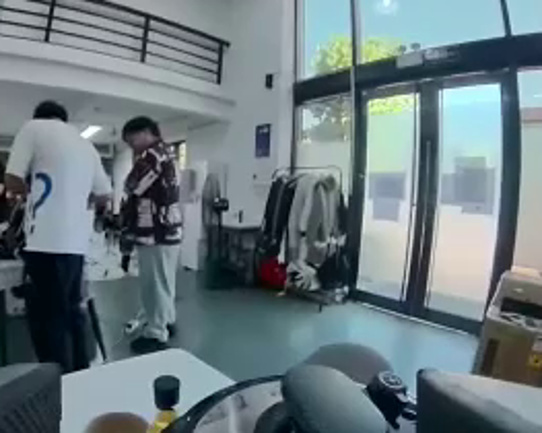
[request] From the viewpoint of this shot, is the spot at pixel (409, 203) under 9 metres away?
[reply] yes
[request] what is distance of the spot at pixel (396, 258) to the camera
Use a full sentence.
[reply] From where the picture was taken, the spot at pixel (396, 258) is about 3.86 metres away.
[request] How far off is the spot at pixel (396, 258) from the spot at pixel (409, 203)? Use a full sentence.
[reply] The distance from the spot at pixel (409, 203) to the spot at pixel (396, 258) is 0.71 metres.
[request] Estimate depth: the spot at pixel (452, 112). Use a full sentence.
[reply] The depth at the spot at pixel (452, 112) is 3.29 metres.
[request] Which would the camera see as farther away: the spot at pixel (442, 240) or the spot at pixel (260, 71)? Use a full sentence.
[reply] For the spot at pixel (442, 240) versus the spot at pixel (260, 71), the deeper object is the spot at pixel (260, 71).
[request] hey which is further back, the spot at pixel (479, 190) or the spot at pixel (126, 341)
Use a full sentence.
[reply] In this photo, of the spot at pixel (479, 190) and the spot at pixel (126, 341), the more distant one is the spot at pixel (479, 190).
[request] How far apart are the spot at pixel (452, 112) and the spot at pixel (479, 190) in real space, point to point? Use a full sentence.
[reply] A straight line from the spot at pixel (452, 112) to the spot at pixel (479, 190) would be 0.92 metres long.
